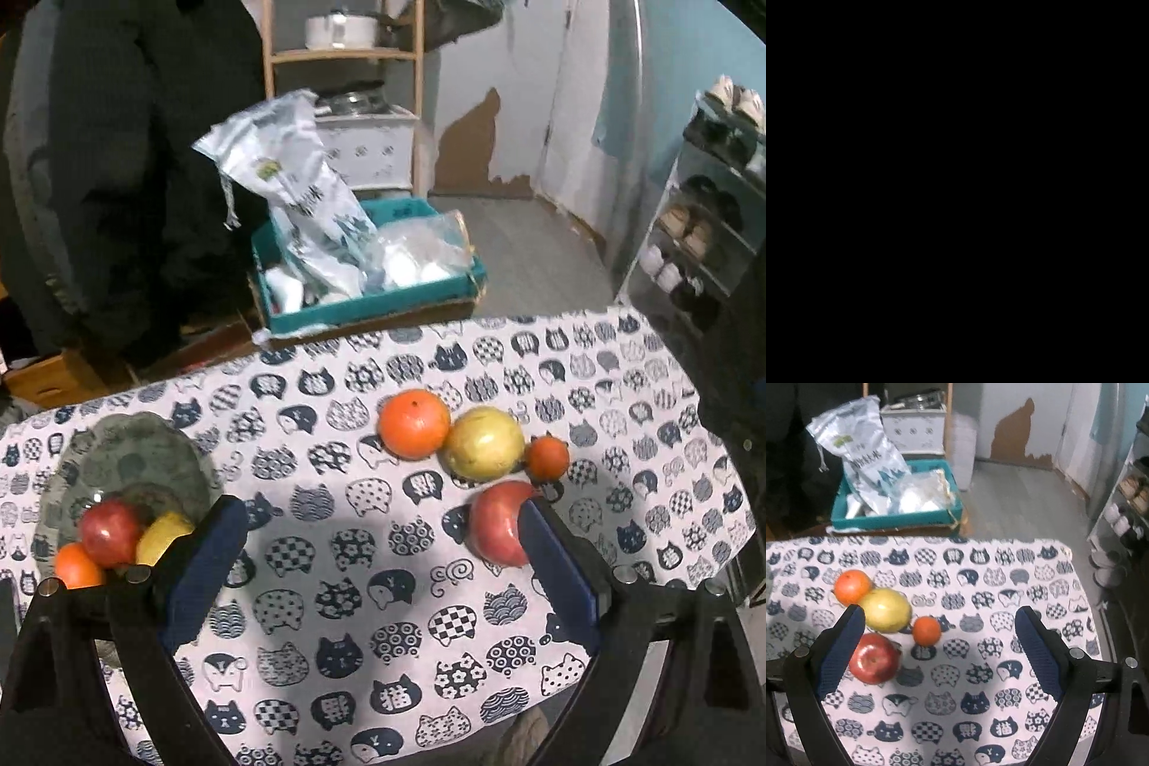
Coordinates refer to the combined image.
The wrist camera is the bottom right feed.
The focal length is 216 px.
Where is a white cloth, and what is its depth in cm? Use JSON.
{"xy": [1019, 577], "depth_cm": 39.3}
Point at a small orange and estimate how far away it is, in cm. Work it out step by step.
Location: (927, 630)
Edge pixels: (911, 631), (941, 631)
Apparent size = 941 - 911 = 30 px
Real size ≈ 4.3 cm
Distance from the camera = focal length · real size / apparent size = 216 · 4.3 / 30 = 31.0 cm
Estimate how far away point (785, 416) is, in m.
0.396
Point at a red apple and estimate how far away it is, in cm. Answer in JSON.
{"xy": [875, 658], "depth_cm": 24.0}
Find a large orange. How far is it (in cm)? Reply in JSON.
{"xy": [852, 586], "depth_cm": 31.4}
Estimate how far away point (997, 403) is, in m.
1.216
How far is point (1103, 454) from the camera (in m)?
0.942
